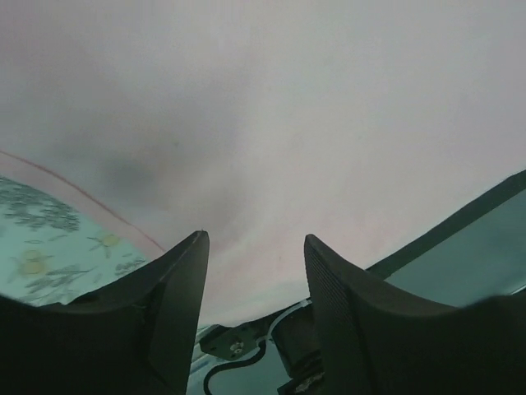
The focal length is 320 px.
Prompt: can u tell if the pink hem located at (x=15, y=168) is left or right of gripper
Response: left

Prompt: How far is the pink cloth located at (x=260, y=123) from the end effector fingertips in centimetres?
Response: 7.2cm

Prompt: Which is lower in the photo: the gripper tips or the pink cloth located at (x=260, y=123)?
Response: the gripper tips

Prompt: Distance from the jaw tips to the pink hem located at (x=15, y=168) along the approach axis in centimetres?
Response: 2.8cm

